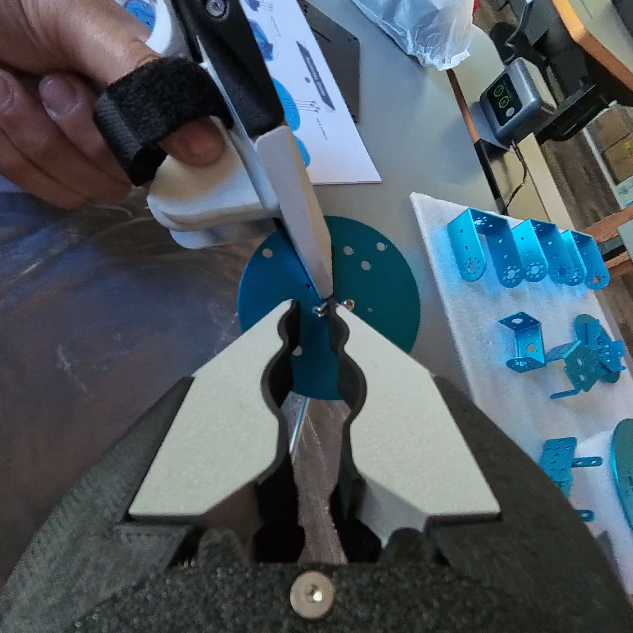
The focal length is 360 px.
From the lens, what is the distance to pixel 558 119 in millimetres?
1479

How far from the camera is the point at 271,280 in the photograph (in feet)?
0.505

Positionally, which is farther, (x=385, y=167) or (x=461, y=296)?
(x=385, y=167)

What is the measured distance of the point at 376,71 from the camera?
1.306 ft

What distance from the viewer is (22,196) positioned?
0.178 m

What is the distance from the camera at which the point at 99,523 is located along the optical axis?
0.196 ft

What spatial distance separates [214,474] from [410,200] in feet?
1.049

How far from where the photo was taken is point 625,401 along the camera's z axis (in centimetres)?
37.9

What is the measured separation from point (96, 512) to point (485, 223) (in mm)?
371

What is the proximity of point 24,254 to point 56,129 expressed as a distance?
60 mm

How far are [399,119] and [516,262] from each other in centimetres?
18.5

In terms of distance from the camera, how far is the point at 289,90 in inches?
12.21

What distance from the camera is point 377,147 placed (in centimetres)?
34.4

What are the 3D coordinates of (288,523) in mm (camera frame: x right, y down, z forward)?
(-13, 104, 173)

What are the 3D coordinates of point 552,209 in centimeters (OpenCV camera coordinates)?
(31.7, -14.0, 49.5)

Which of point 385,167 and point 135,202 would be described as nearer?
point 135,202

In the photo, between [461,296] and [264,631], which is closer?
[264,631]
